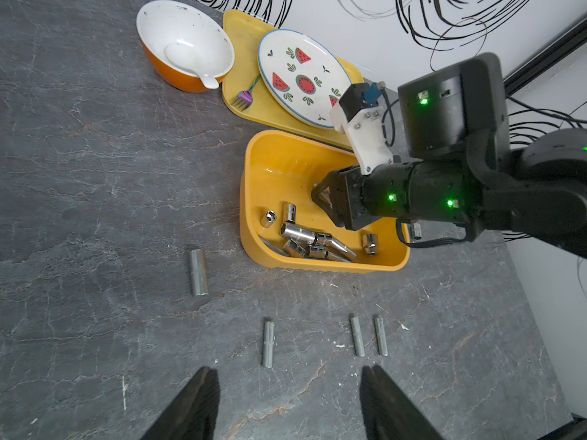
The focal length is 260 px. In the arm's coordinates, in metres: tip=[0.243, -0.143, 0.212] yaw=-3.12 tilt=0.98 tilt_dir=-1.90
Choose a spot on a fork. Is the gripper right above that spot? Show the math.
Fork: at (243, 101)
Spot straight below the gripper: (195, 365)
Offset right in the image ~ 0.021 m
Offset up in the image ~ 0.344 m
Image right, in the arm's axes = (cos(yaw), sin(yaw)) = (cos(-3.12), sin(-3.12)) = (-1.000, -0.022)
Image up, in the arm's axes = (-sin(yaw), cos(yaw)) = (0.022, -1.000)
Move = offset right * image right + offset up * image up = 0.021 * (-1.000, -0.022) + 0.344 * (0.022, -1.000) = (-0.013, -0.344) m
Goal = tip + move = (0.243, -0.143) + (-0.013, -0.344) = (0.230, -0.487) m
Distance to move = sqrt((-0.013)**2 + (-0.344)**2) = 0.344 m
Lined up (within 0.02 m)? 0.344 >= 0.02, so no
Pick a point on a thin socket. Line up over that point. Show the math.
Thin socket: at (199, 276)
Spot straight below the gripper: (195, 365)
Offset right in the image ~ -0.009 m
Offset up in the image ~ 0.081 m
Image right, in the arm's axes = (cos(yaw), sin(yaw)) = (cos(-3.12), sin(-3.12)) = (-1.000, -0.022)
Image up, in the arm's axes = (-sin(yaw), cos(yaw)) = (0.022, -1.000)
Move = offset right * image right + offset up * image up = -0.009 * (-1.000, -0.022) + 0.081 * (0.022, -1.000) = (0.011, -0.081) m
Goal = tip + move = (0.243, -0.143) + (0.011, -0.081) = (0.254, -0.224) m
Distance to move = sqrt(0.011**2 + (-0.081)**2) = 0.082 m
Lined up before moving (within 0.02 m)? 0.082 >= 0.02, so no
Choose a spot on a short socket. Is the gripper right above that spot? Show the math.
Short socket: at (303, 235)
Spot straight below the gripper: (195, 365)
Offset right in the image ~ 0.115 m
Offset up in the image ~ 0.145 m
Image right, in the arm's axes = (cos(yaw), sin(yaw)) = (cos(-3.12), sin(-3.12)) = (-1.000, -0.022)
Image up, in the arm's axes = (-sin(yaw), cos(yaw)) = (0.022, -1.000)
Move = offset right * image right + offset up * image up = 0.115 * (-1.000, -0.022) + 0.145 * (0.022, -1.000) = (-0.112, -0.148) m
Goal = tip + move = (0.243, -0.143) + (-0.112, -0.148) = (0.131, -0.291) m
Distance to move = sqrt((-0.112)**2 + (-0.148)**2) = 0.186 m
Lined up (within 0.02 m)? 0.186 >= 0.02, so no
